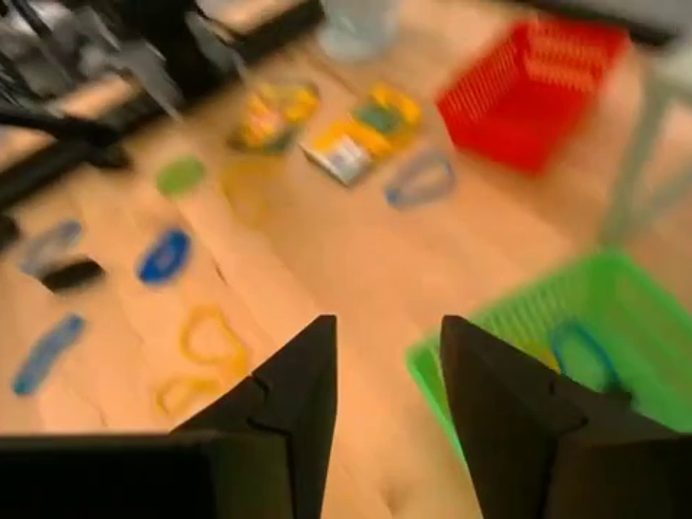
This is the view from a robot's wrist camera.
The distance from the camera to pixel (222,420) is 6.1 cm.
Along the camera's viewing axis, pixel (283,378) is 7.3 cm out.
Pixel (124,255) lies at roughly 47.9 cm from the camera.
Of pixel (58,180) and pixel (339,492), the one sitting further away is pixel (58,180).
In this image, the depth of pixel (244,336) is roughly 39.0 cm.
